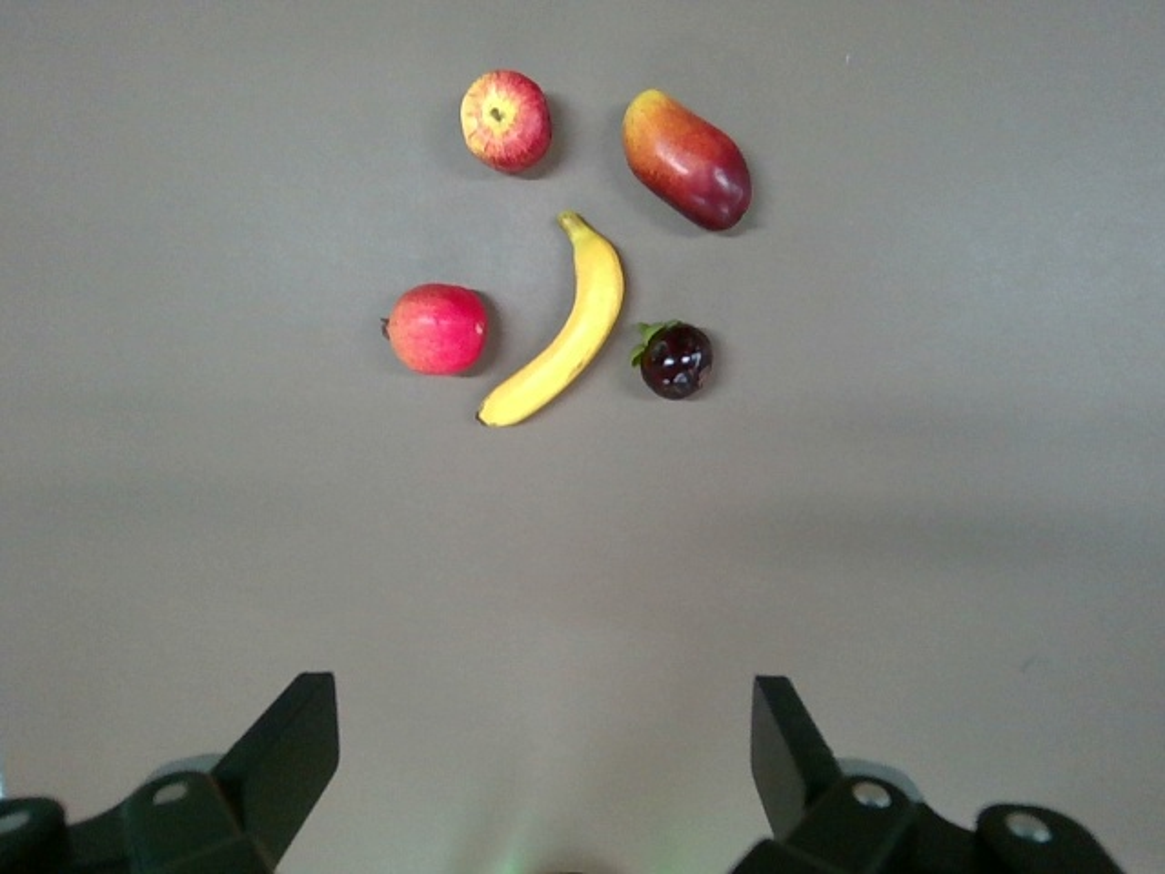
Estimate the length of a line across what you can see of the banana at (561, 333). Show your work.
Physical size ≈ 16.5 cm
Edge pixels: (526, 420), (601, 234)
Size in the image = sqrt((601 - 526)^2 + (420 - 234)^2) = 201 px
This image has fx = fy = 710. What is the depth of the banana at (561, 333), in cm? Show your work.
Depth = focal length * physical size / size in the image = 710 * 16.5 / 201 = 58.3 cm
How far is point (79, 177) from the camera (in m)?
0.637
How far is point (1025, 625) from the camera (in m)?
0.605
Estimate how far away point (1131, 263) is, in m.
0.544
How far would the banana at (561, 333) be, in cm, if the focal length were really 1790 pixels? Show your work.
Depth = focal length * physical size / size in the image = 1790 * 16.5 / 201 = 146.9 cm
